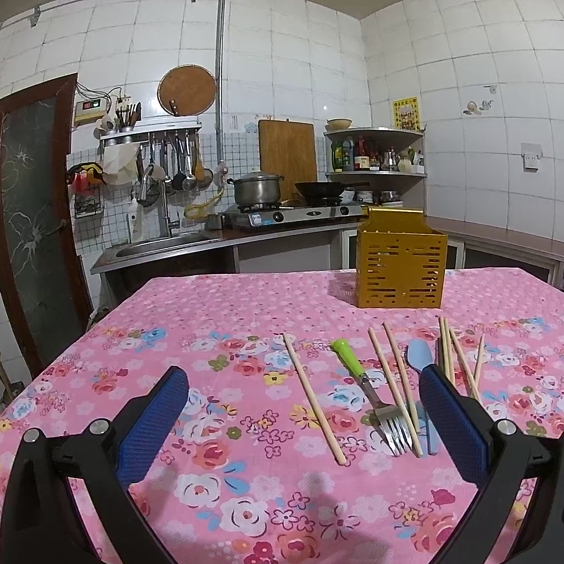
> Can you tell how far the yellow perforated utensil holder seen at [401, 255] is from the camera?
43 cm
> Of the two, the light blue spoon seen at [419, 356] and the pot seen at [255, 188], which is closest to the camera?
the light blue spoon
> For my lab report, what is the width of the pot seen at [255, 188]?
23 cm
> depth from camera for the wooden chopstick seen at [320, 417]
24 cm
